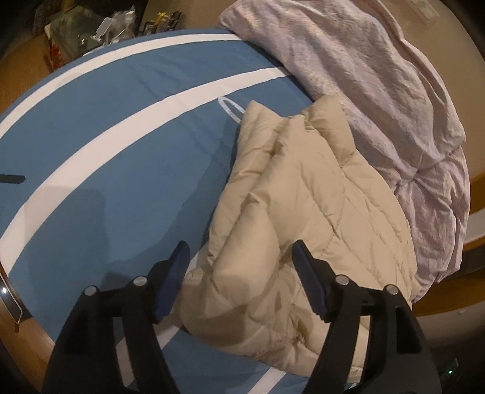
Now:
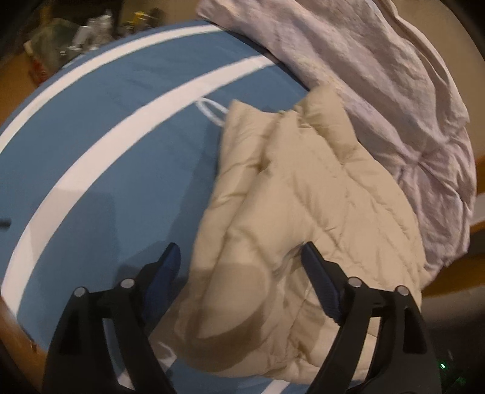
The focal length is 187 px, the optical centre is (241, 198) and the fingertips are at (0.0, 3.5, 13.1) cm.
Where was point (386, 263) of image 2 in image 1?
[380, 260]
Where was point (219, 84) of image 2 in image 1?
[237, 87]
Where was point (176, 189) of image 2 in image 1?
[196, 169]
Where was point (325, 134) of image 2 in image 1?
[327, 137]
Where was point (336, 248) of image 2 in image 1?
[334, 234]
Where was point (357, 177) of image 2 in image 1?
[353, 179]
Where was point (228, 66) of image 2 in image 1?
[245, 73]
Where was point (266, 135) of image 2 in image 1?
[278, 130]
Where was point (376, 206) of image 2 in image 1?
[370, 206]
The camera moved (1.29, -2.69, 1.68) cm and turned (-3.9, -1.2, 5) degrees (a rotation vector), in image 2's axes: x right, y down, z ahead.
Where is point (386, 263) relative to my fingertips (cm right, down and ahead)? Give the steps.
Same point in image 1: (380, 260)
Lens distortion: too large to triangulate
Depth ~ 15.7 cm
Right of the camera ~ 16.8 cm
Down from the camera ~ 7.5 cm
From the fingertips = (right, down, depth) - fingertips = (16.8, 7.5, 15.7) - (0.0, 3.5, 13.1) = (16.8, 4.0, 2.6) cm
Between the fingers? no
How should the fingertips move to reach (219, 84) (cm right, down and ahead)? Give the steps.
Same point in image 1: (237, 87)
Lens distortion: noticeable, but triangulation still works here
Without the rotation = (237, 87) rotated by (3.9, 1.2, -5) degrees = (230, 70)
Parallax in y = 70 - 84 = -14 px
Pixels from centre = 70 - 198 = -128 px
Depth = (focal length * move down - pixels from centre * move ahead) / parallax = (187 * (-2.69) - (-128) * 1.68) / (-14) = (-503.03 - (-215.04)) / (-14) = -287.99 / (-14) = 20.6 cm
Right of the camera ~ -2.9 cm
Down from the camera ~ -14.7 cm
From the fingertips = (right, down, depth) - fingertips = (-2.9, -14.7, 20.6) - (0.0, 3.5, 13.1) = (-2.9, -18.2, 7.5) cm
Between the fingers? no
